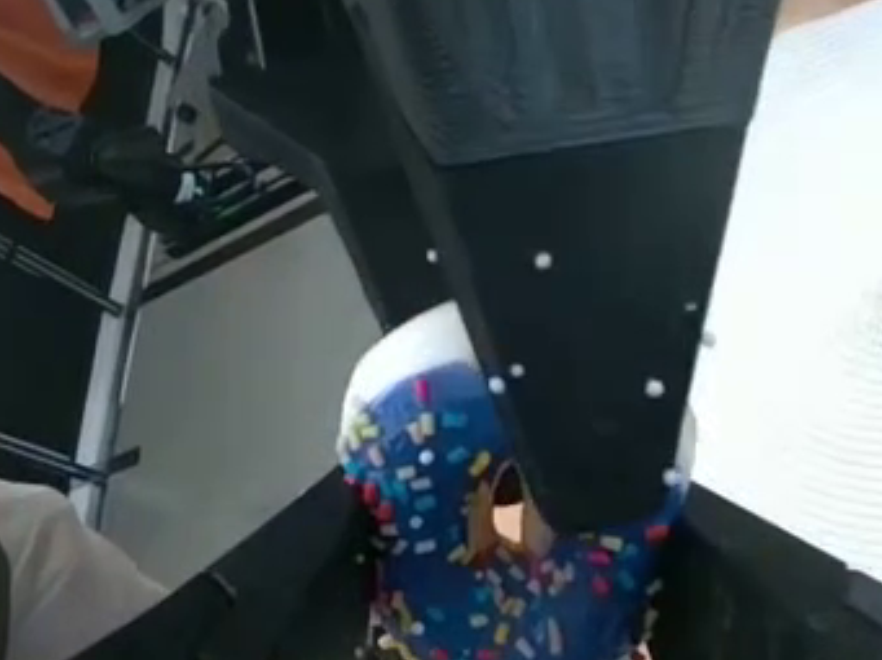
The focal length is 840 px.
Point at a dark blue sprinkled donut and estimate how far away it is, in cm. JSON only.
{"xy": [516, 619], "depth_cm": 9.8}
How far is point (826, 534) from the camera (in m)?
0.366
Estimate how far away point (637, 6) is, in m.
0.066
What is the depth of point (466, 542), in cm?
9.7
